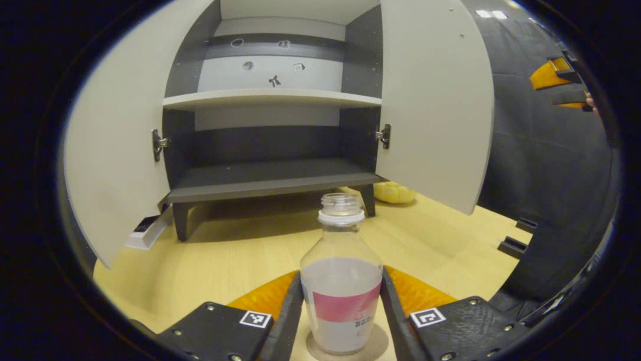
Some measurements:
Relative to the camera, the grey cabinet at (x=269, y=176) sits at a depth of 393 millimeters.
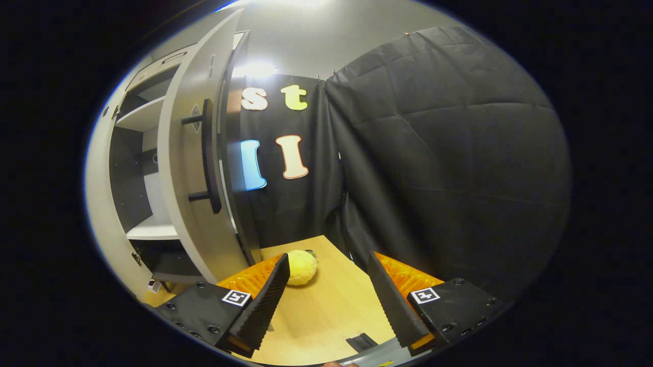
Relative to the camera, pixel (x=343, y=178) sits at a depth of 1060 millimeters.
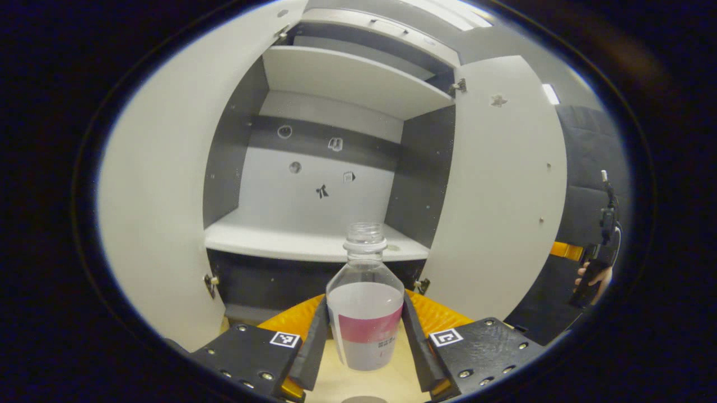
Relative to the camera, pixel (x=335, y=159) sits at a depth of 548 millimeters.
